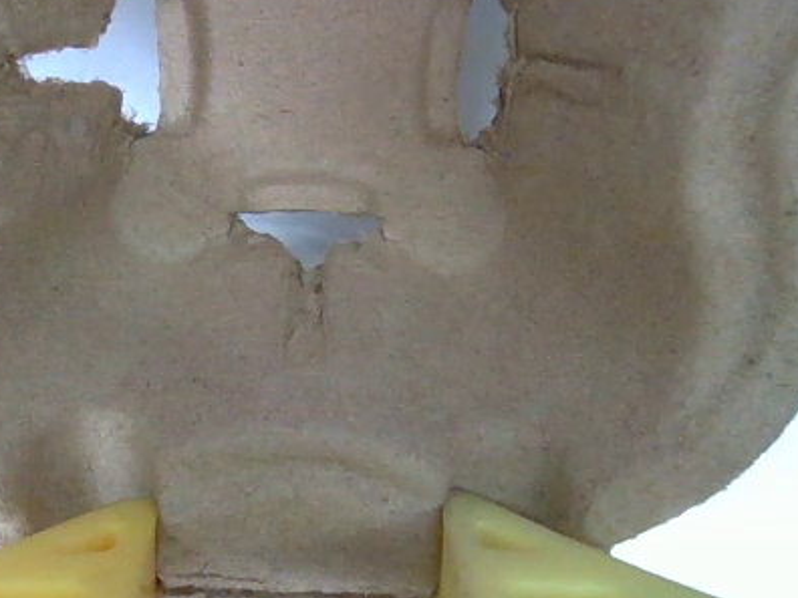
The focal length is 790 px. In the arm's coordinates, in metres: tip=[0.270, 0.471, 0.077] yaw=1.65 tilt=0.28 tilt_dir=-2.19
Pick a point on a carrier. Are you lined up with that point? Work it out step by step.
Carrier: pixel (313, 182)
Spot straight below the gripper: (299, 542)
Error right in the picture ≈ -0.005 m
Error up in the picture ≈ 0.038 m
Picture right, in the arm's axes = (cos(yaw), sin(yaw)) = (cos(1.65), sin(1.65)) = (-0.079, 0.997)
Picture up, in the arm's axes = (-sin(yaw), cos(yaw)) = (-0.997, -0.079)
Move = error right × picture right + error up × picture up = -0.005 × (-0.079, 0.997) + 0.038 × (-0.997, -0.079) = (-0.037, -0.008) m
Target = tip + move = (0.270, 0.471) + (-0.037, -0.008) = (0.233, 0.463) m
Distance to move = √((-0.037)² + (-0.008)²) = 0.038 m
Lined up (within 0.02 m)? 0.038 ≥ 0.02, so no
